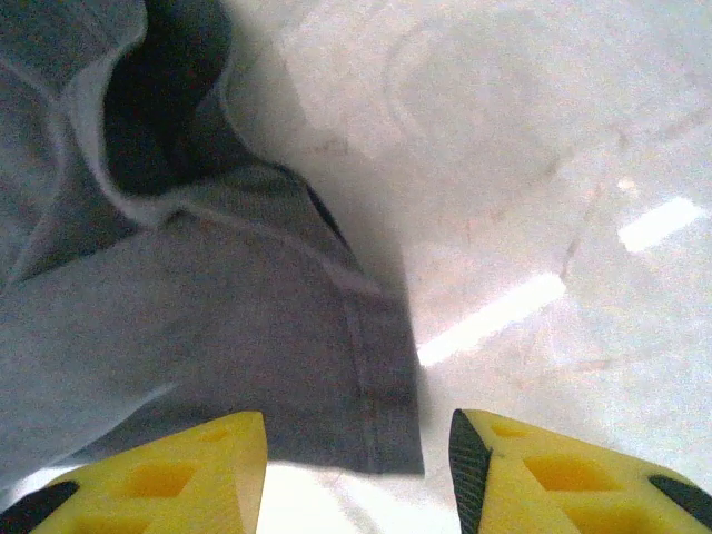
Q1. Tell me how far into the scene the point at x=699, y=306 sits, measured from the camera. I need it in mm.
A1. 127mm

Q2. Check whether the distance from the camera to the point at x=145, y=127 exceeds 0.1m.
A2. yes

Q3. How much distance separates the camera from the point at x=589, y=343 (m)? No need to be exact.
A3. 0.14m

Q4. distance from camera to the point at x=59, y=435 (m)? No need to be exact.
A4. 0.17m

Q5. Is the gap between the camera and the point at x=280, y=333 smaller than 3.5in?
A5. no

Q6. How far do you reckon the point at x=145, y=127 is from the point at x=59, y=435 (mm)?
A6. 129mm

